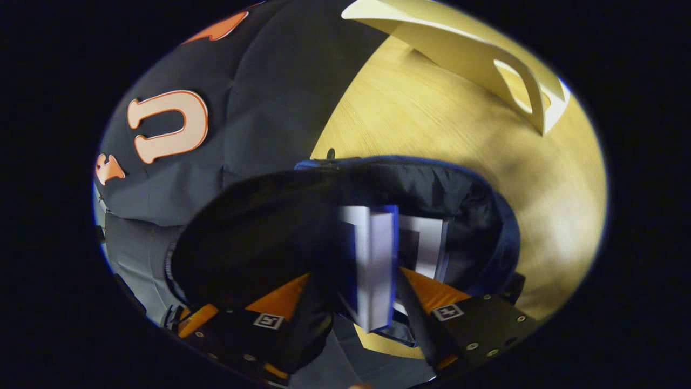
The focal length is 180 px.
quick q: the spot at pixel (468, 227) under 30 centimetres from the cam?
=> Yes.
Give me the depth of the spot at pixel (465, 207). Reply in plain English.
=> I'd estimate 14.9 centimetres.
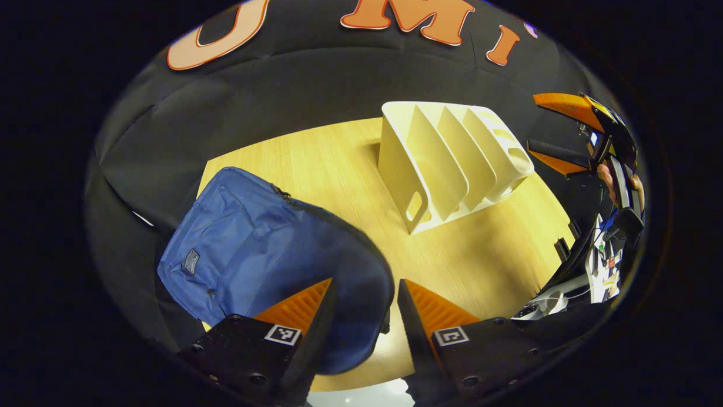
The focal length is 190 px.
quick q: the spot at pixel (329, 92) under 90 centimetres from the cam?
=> Yes.
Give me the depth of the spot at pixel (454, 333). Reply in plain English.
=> I'd estimate 5.8 centimetres.
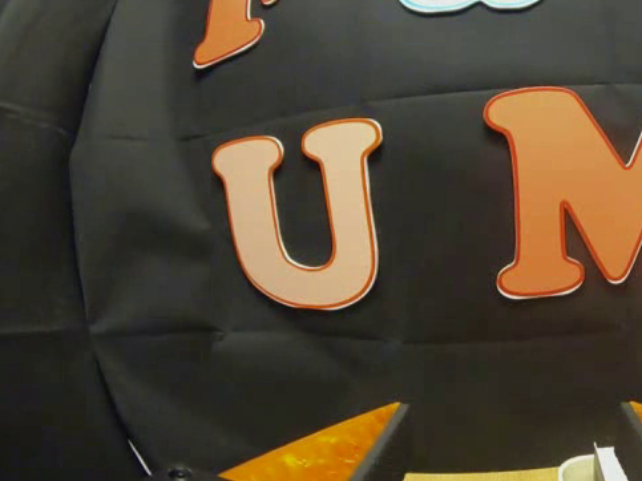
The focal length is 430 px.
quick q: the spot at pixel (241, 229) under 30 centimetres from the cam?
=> No.
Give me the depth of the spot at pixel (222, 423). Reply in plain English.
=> I'd estimate 79.7 centimetres.
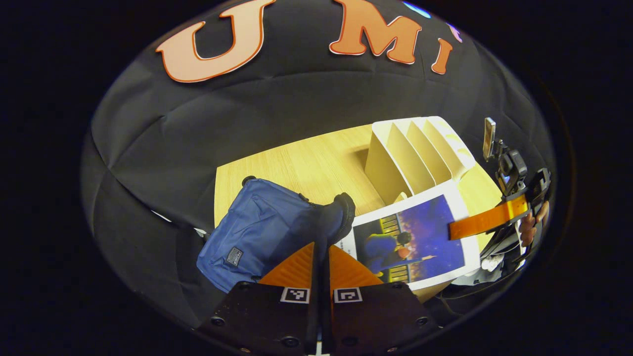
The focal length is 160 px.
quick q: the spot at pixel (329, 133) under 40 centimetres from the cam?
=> No.
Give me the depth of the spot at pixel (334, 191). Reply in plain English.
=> I'd estimate 48.5 centimetres.
